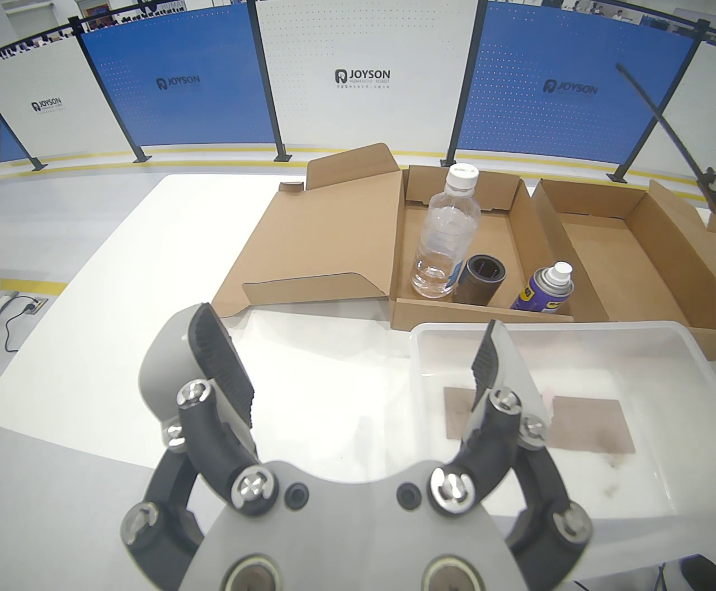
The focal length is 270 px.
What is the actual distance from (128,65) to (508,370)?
3.301m

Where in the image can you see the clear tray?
[587, 330]

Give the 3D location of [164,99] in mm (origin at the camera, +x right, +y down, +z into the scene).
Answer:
(-1617, -1783, 2163)

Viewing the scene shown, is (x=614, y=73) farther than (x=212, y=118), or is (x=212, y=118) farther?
(x=212, y=118)

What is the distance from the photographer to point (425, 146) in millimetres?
2239

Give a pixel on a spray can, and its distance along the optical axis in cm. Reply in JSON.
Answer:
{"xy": [545, 291], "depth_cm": 28.8}

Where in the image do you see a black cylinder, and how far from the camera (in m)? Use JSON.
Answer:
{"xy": [483, 277], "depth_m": 0.331}

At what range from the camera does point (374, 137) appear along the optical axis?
2.230m

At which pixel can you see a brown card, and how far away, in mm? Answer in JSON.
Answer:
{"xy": [587, 425], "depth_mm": 290}

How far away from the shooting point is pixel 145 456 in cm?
28.6

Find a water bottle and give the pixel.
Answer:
(446, 235)

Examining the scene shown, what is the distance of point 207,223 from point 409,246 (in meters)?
0.400

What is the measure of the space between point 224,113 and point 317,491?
2.947 m

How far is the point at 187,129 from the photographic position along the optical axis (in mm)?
2354

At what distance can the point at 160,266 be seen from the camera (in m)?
0.461

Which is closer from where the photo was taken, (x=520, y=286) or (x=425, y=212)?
(x=520, y=286)

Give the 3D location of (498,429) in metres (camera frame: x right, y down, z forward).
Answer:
(0.041, 0.035, 0.074)

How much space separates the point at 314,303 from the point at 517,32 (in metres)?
2.384

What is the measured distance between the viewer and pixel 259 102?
210.7 cm

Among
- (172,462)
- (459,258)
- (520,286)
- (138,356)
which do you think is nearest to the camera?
(172,462)

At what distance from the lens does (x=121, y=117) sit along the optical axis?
7.574ft

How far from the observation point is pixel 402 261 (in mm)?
447
